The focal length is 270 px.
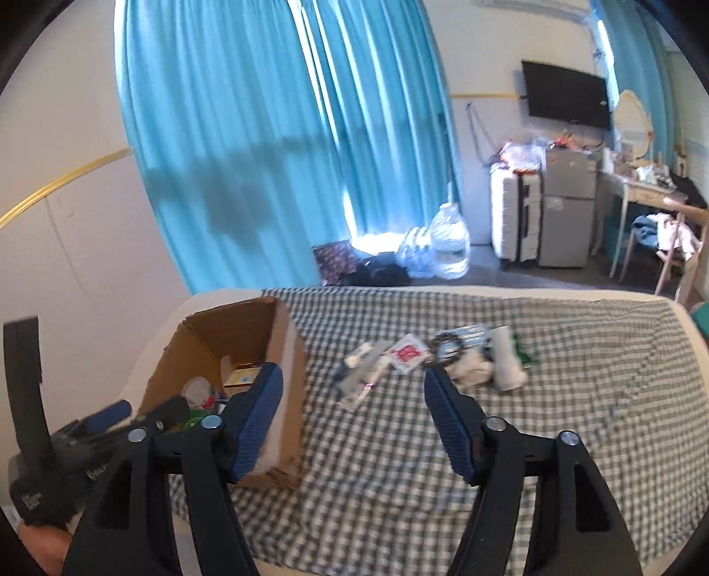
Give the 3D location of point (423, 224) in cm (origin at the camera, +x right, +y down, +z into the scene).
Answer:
(55.8, -58.5, 212.3)

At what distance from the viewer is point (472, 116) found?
4.752ft

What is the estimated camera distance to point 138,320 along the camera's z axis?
0.62 meters

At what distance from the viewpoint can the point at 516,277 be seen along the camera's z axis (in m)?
1.52

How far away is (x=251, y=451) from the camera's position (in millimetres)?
83

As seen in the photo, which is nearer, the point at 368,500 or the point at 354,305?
the point at 368,500

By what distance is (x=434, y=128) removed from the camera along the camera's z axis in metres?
1.64

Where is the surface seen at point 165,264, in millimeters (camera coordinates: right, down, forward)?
(-603, -103, 713)

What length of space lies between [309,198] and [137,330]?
4.586 ft

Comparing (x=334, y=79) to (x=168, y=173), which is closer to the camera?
(x=168, y=173)

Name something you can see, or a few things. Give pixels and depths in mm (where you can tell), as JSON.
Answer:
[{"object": "wall TV", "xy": [564, 95]}, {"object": "grey cabinet", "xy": [567, 208], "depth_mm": 1233}, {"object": "white suitcase", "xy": [516, 217], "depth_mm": 1411}, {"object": "checked cloth", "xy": [575, 398], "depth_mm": 299}]

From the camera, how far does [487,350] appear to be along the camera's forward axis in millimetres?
397

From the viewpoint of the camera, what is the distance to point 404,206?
82.19 inches

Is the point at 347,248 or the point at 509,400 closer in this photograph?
the point at 509,400

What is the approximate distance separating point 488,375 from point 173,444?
40.9 centimetres

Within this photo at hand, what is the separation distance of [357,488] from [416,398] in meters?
0.17

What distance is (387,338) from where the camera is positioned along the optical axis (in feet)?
1.65

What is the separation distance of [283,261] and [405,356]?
1.07 m
